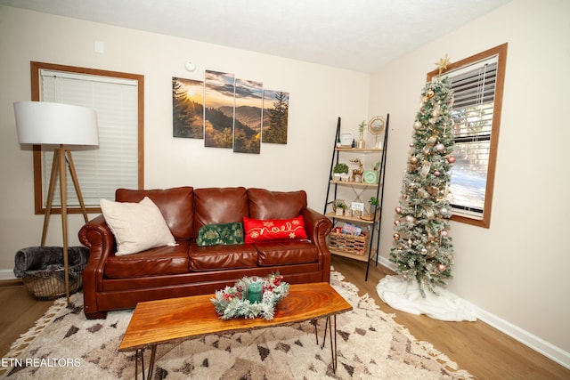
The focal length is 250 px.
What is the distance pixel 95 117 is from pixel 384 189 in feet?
11.5

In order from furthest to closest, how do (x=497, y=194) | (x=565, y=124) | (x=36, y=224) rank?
(x=36, y=224), (x=497, y=194), (x=565, y=124)

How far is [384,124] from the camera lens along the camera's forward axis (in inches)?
134

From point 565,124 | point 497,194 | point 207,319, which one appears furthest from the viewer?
point 497,194

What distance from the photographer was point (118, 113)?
2865 mm

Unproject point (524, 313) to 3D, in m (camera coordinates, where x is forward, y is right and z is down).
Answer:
(2.00, 1.92, 0.99)

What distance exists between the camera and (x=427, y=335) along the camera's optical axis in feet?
6.59

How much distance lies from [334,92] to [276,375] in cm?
346

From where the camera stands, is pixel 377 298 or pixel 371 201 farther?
pixel 371 201

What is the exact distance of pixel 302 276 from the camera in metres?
2.53

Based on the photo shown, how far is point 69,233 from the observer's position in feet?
9.15

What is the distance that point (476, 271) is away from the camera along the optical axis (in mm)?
2369

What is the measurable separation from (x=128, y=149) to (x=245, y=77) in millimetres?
1690

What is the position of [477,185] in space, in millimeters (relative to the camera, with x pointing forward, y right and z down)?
(2387, 1850, -43)

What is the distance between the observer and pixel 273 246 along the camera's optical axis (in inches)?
98.7

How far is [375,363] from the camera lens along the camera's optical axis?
1.69 metres

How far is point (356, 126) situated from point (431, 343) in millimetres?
2913

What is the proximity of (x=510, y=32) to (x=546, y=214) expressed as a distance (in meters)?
1.55

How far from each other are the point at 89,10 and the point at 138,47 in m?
0.49

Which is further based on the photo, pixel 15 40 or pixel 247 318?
pixel 15 40

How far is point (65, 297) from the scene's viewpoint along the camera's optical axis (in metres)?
2.34

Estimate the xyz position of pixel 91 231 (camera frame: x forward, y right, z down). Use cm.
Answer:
(205, -160, 34)

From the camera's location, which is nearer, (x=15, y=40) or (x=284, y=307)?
(x=284, y=307)
